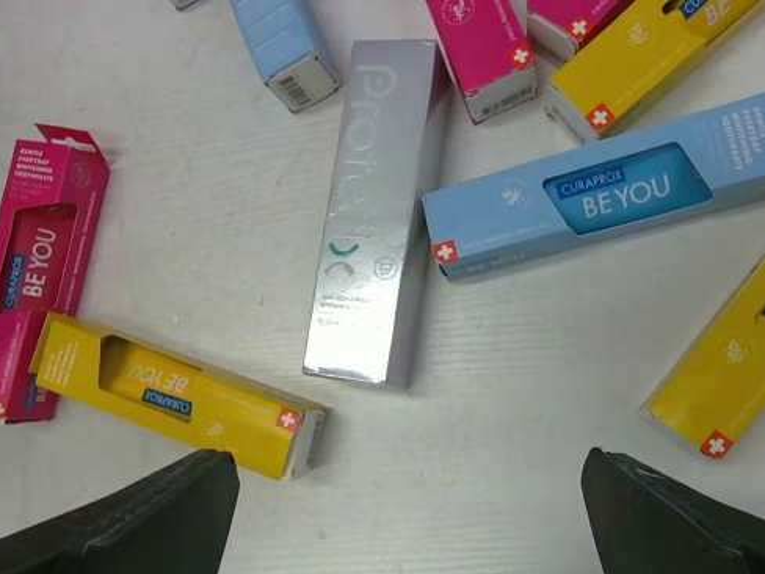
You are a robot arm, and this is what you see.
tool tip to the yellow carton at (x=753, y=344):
17.9 cm.
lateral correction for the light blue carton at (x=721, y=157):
13.7 cm to the right.
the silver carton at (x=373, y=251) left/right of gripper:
Left.
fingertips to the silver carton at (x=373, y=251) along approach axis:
15.0 cm.
